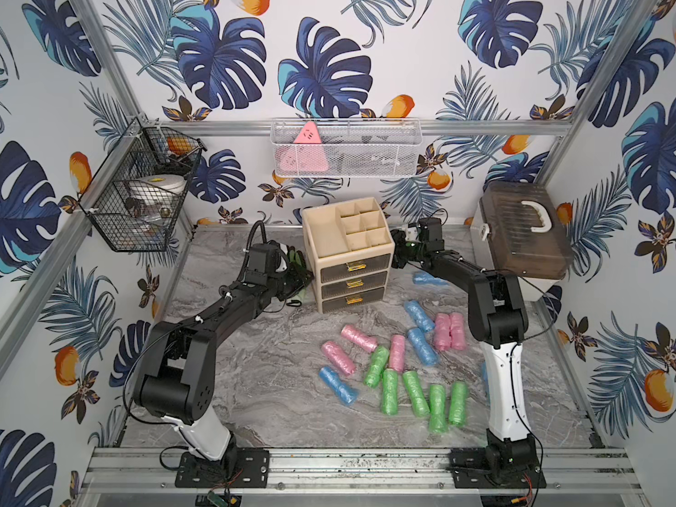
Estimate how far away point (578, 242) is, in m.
0.942
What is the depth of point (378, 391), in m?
0.872
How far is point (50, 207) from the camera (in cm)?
66.0
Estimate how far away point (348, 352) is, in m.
0.940
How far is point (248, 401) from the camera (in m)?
0.857
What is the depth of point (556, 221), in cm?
96.4
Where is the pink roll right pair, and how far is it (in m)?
(442, 337), 0.935 m
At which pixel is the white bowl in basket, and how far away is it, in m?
(175, 185), 0.840 m
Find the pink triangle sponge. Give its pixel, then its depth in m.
(308, 148), 0.935 m
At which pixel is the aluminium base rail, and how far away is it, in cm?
(427, 467), 76.7 cm
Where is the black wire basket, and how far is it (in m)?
(134, 201), 0.817 m
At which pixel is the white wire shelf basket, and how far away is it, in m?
(302, 148), 0.933 m
